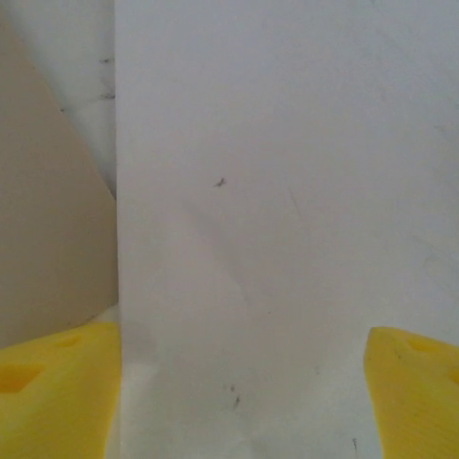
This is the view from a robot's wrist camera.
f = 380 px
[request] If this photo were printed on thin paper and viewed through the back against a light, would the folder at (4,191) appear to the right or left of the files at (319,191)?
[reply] Right
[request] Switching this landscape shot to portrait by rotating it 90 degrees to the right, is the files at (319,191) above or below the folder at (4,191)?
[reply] Below
